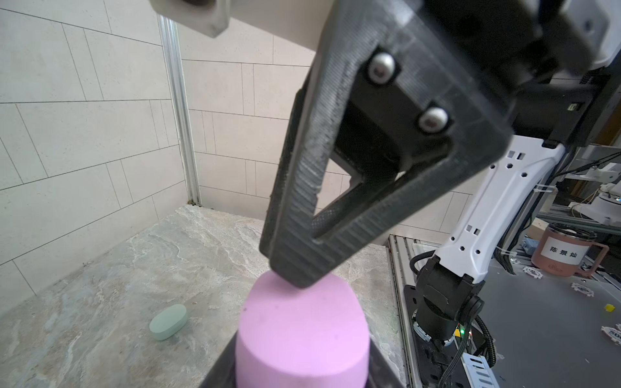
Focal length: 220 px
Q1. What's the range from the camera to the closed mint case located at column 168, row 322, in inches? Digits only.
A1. 15.2

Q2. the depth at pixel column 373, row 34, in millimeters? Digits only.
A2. 57

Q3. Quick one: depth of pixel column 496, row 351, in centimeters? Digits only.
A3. 39.1

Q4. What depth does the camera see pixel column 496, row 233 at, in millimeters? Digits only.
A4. 315

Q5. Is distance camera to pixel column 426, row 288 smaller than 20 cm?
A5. No.

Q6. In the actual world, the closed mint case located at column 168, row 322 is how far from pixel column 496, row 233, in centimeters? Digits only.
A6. 54.8

